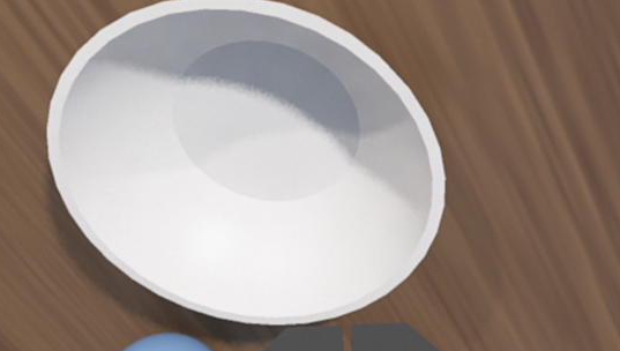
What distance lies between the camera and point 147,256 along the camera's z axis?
24.7 cm

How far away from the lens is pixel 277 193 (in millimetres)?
253

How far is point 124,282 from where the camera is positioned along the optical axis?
0.292 metres

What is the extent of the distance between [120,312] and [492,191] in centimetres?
13.9

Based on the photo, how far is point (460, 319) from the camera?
10.94 inches

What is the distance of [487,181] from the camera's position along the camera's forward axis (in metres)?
0.244

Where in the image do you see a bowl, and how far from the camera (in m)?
(246, 159), 0.248 m

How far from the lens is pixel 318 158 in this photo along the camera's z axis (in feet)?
0.799

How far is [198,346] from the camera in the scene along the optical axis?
28.7cm

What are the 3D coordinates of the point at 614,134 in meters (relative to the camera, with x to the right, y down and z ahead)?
(0.084, -0.011, 0.228)

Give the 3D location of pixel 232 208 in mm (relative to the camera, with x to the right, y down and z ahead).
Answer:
(-23, 10, 256)

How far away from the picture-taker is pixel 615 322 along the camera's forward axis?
268mm
